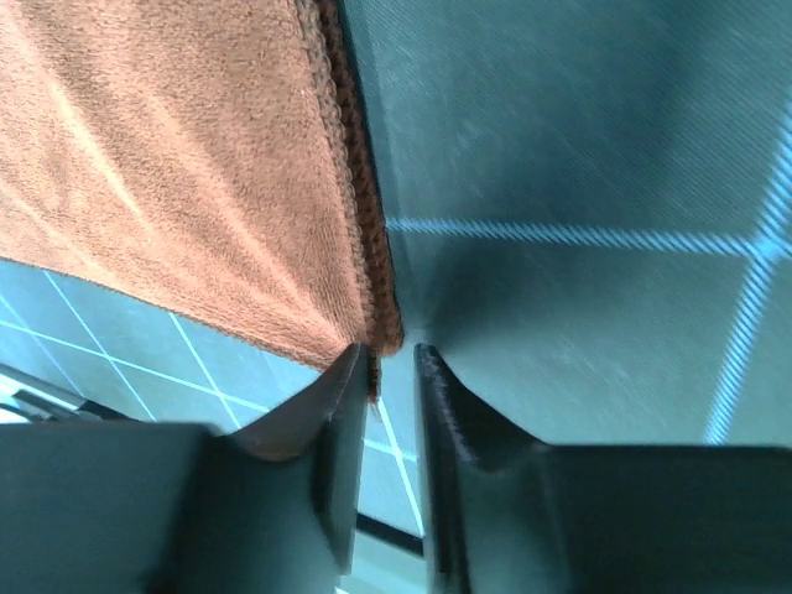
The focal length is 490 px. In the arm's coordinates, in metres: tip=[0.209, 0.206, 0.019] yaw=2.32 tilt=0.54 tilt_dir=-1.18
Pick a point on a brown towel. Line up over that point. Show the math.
Brown towel: pixel (186, 170)
Going straight down, the gripper lands at: (392, 350)
Error right in the picture ≈ -0.071 m
Error up in the picture ≈ 0.046 m
Picture right, in the arm's axes = (cos(yaw), sin(yaw)) = (cos(2.32), sin(2.32)) = (-0.681, 0.732)
Picture up, in the arm's axes = (-sin(yaw), cos(yaw)) = (-0.732, -0.681)
Move = error right × picture right + error up × picture up = -0.071 × (-0.681, 0.732) + 0.046 × (-0.732, -0.681) = (0.015, -0.083) m
New position = tip + move = (0.209, 0.206) + (0.015, -0.083) = (0.224, 0.123) m
Length of the move = √(0.015² + (-0.083)²) = 0.084 m
Lined up already (within 0.02 m)? 0.084 ≥ 0.02, so no
